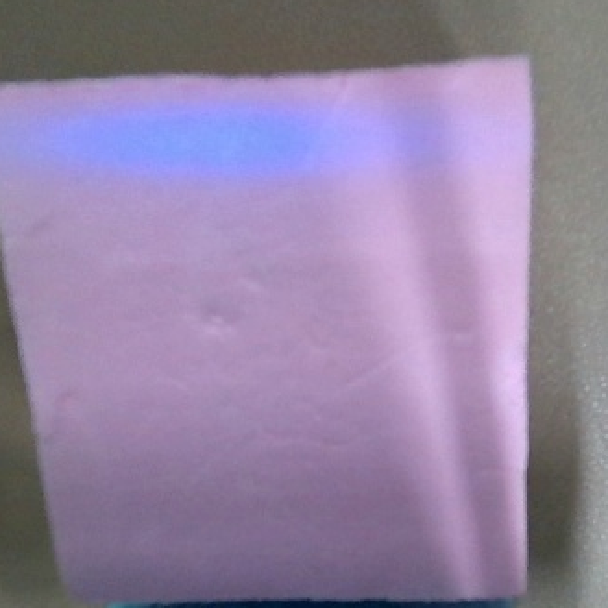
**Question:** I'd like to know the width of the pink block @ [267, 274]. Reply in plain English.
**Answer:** I'd say 0.058 m.

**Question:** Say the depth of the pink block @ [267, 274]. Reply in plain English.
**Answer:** About 0.080 m.

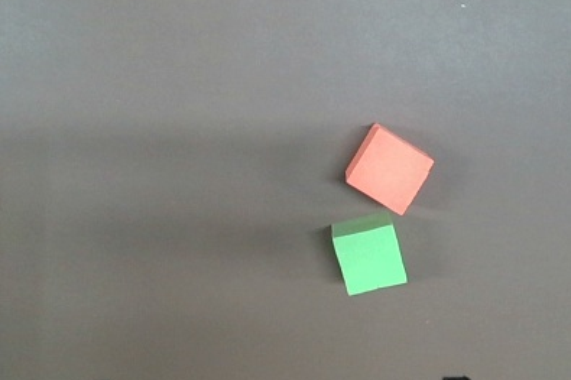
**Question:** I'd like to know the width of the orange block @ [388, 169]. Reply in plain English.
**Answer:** I'd say 0.067 m.

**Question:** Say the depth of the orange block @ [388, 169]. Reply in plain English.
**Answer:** About 0.515 m.

